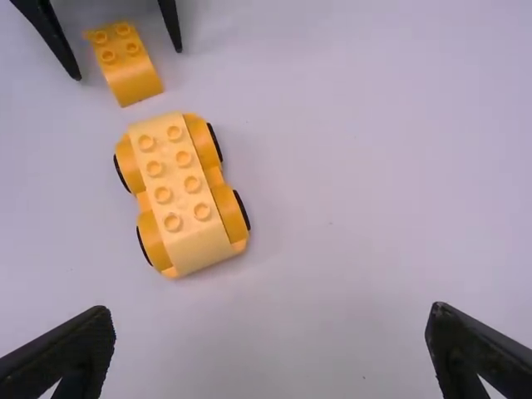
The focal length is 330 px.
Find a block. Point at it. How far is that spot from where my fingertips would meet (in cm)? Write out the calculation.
Where the fingertips would meet: at (269, 322), depth ~ 9.5 cm
Block: at (122, 57), depth ~ 21.7 cm
Ahead = object depth - fingertip depth = 21.7 - 9.5 = 12.2 cm
Right of the fingertips ~ -9.8 cm
Down from the fingertips ~ -13.2 cm
Total distance = sqrt(ahead**2 + right**2 + down**2) = sqrt(12.2**2 + (-9.8)**2 + (-13.2)**2) = 20.5 cm
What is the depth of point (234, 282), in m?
0.200
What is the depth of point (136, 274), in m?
0.198
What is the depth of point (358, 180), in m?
0.224
